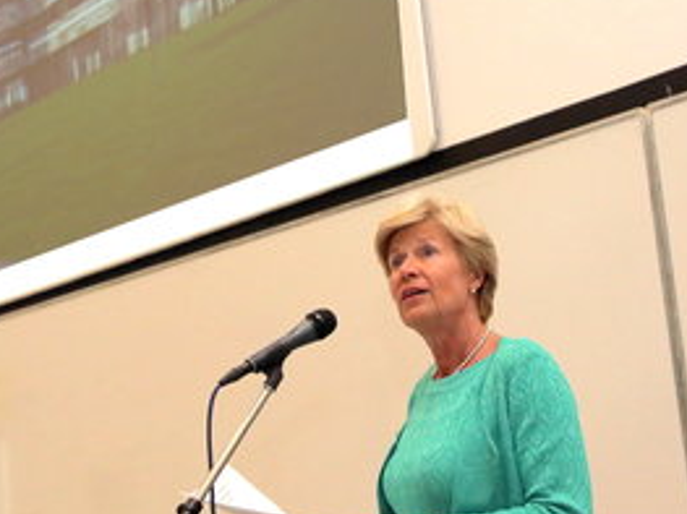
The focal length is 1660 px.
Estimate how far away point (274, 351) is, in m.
2.580
